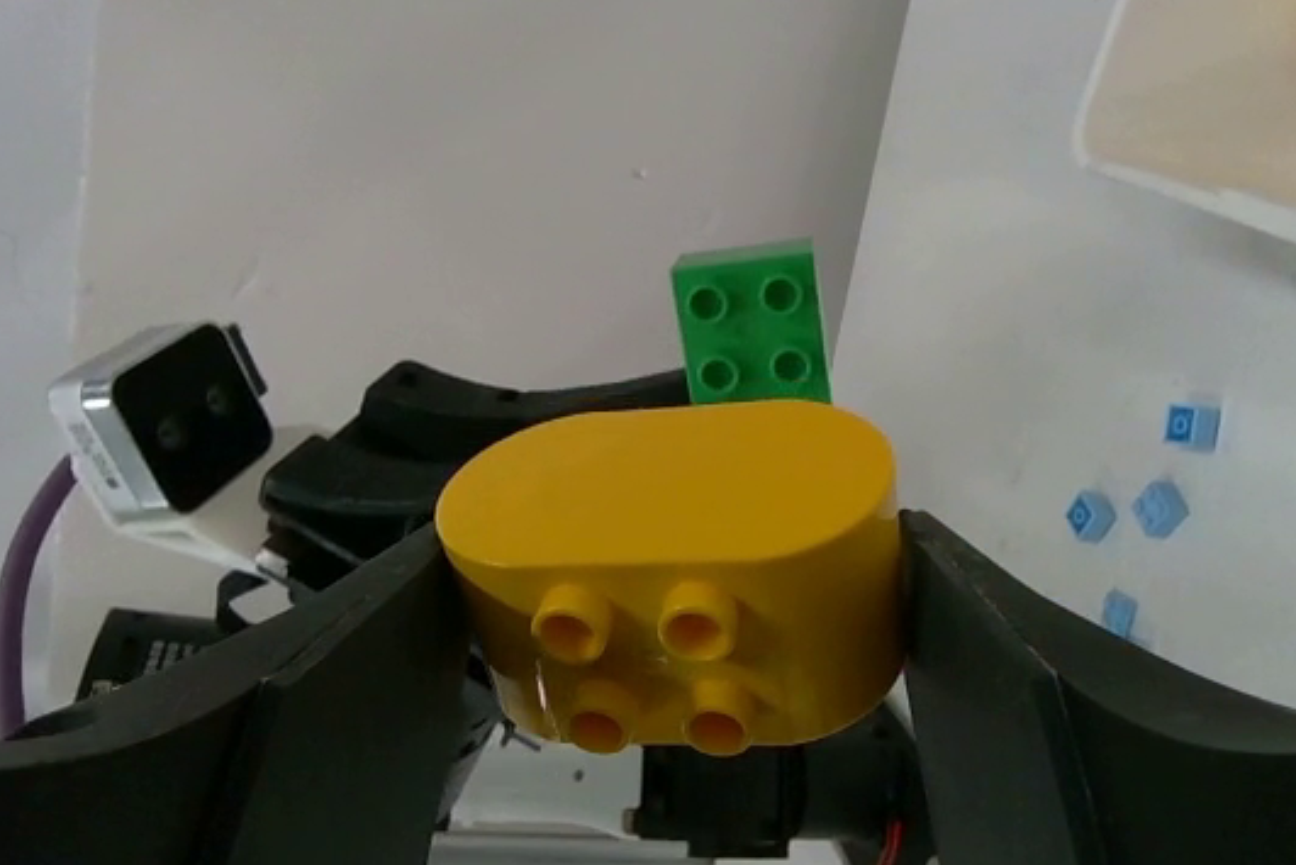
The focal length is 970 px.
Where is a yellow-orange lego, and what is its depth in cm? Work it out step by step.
Location: (676, 571)
Edges: (469, 597), (896, 567)
Apparent size = √((896 − 469)² + (597 − 567)²) = 428 px
Real size ≈ 5.4 cm
Depth = focal length × real size ÷ apparent size = 970 × 5.4 ÷ 428 = 12.2 cm
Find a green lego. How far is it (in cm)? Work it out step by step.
Location: (751, 322)
Edges: (684, 336), (821, 319)
Apparent size = √((821 − 684)² + (336 − 319)²) = 138 px
Real size ≈ 3.0 cm
Depth = focal length × real size ÷ apparent size = 970 × 3.0 ÷ 138 = 21.1 cm
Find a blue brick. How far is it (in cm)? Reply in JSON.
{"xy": [1158, 510], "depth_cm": 37.0}
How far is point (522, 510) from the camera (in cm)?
12.6
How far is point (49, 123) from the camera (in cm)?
66.5
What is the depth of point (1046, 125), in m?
0.501
